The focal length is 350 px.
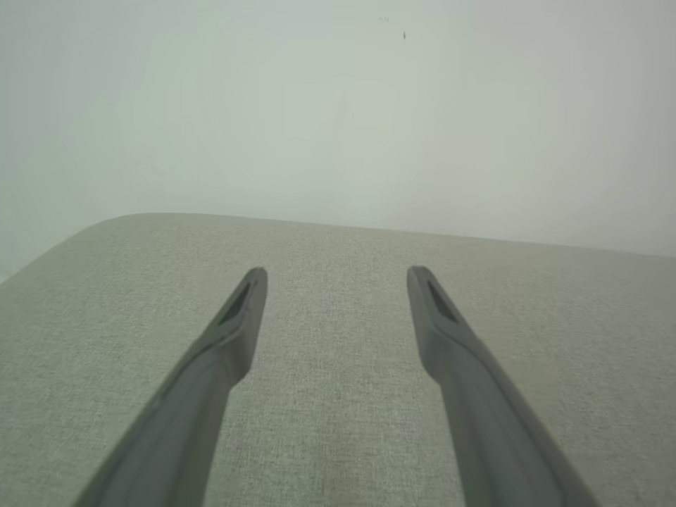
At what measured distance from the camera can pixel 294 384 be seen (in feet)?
0.72

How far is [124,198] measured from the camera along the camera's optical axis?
24.27 inches

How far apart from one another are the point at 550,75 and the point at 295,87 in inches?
15.57

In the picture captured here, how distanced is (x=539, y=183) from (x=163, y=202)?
26.62 inches

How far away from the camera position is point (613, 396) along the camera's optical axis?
0.757ft

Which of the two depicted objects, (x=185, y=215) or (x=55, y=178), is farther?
(x=55, y=178)

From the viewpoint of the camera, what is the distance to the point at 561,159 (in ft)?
1.93

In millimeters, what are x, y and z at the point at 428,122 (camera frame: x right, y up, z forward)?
(148, 213, 563)

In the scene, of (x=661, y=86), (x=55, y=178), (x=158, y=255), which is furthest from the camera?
(x=55, y=178)

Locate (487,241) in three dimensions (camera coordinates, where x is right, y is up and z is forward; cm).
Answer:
(19.9, 1.5, 45.4)

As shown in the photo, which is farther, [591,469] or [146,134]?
[146,134]

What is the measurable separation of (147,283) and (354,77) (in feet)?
1.40

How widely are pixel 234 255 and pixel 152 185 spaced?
355 mm

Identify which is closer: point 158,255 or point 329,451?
point 329,451

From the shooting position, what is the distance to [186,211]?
62.8cm

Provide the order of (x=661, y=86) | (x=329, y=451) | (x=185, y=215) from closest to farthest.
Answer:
(x=329, y=451)
(x=185, y=215)
(x=661, y=86)

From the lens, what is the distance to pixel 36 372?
0.22m

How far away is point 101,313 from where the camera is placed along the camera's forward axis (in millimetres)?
269

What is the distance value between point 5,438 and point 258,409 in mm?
145

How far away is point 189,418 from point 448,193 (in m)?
0.61

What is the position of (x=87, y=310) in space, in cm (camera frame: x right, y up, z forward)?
(-20.7, -4.7, 27.4)

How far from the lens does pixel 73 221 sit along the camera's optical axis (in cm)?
63.4

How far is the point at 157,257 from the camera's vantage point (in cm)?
35.2
